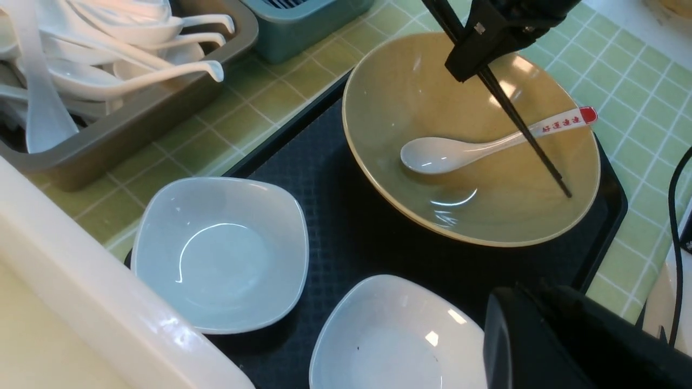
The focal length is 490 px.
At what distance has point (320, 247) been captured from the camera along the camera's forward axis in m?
0.41

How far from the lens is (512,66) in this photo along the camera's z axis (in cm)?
46.5

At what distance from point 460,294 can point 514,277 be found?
0.06 m

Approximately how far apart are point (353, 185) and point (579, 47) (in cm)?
38.9

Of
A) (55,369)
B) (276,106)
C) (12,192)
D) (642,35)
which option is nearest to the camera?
(12,192)

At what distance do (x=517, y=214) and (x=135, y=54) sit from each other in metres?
0.35

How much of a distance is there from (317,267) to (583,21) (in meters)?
0.52

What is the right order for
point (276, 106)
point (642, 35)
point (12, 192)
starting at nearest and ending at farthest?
point (12, 192) < point (276, 106) < point (642, 35)

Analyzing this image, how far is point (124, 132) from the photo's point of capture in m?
0.35

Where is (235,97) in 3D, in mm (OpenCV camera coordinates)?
(-112, -102, 483)

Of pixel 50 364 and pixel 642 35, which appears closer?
pixel 50 364

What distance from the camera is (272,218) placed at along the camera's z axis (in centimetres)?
40.0

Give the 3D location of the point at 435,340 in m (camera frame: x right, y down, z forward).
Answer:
(0.067, 0.108, 0.376)

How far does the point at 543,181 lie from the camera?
440 millimetres

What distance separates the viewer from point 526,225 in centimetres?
40.5

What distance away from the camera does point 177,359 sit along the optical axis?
0.21 m

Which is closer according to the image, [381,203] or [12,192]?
[12,192]

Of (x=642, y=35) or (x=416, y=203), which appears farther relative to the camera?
(x=642, y=35)

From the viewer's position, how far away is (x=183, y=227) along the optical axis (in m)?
0.39

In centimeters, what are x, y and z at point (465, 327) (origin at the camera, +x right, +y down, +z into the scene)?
(8.9, 9.6, 37.1)

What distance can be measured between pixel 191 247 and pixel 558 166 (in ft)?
1.05

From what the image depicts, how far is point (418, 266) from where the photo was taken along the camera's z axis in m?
0.42

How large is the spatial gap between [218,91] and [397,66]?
17.3 centimetres
